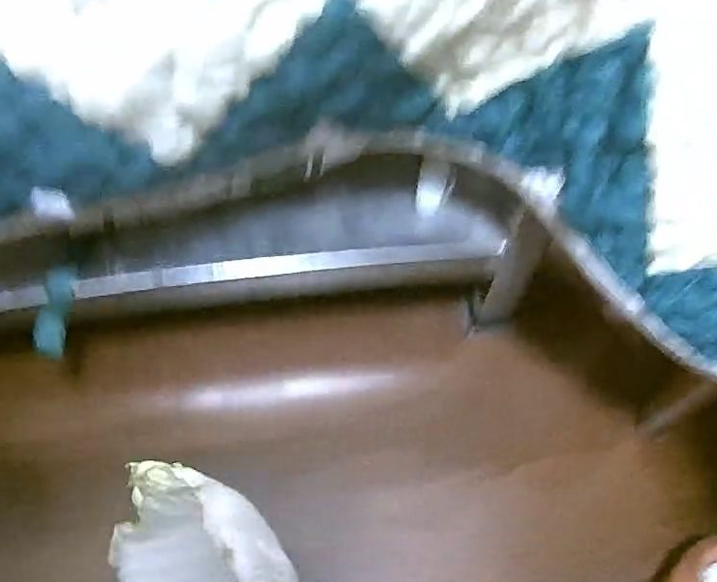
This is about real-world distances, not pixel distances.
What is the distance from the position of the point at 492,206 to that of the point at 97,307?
252 mm

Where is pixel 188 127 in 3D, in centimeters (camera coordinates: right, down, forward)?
(-7.1, -7.2, 29.9)

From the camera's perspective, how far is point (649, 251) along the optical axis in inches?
13.47

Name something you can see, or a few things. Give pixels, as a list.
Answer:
- crumpled white tissue (204,539)

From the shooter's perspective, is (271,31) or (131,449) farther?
(131,449)

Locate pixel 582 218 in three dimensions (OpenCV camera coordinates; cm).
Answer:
(11.6, -4.0, 36.2)

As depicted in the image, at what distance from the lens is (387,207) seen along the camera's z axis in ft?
1.485

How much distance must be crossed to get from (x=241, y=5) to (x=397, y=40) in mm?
67

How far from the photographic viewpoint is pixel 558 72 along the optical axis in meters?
0.320

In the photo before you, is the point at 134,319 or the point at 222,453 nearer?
the point at 222,453

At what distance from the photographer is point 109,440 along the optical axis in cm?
46.8

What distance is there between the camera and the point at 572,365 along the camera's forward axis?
1.730 feet

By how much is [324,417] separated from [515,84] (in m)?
0.264

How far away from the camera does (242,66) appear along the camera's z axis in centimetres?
27.6

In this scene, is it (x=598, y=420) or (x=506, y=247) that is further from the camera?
(x=598, y=420)

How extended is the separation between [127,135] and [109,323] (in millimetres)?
258

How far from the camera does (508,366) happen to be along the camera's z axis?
0.522 metres

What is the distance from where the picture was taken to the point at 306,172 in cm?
45.0
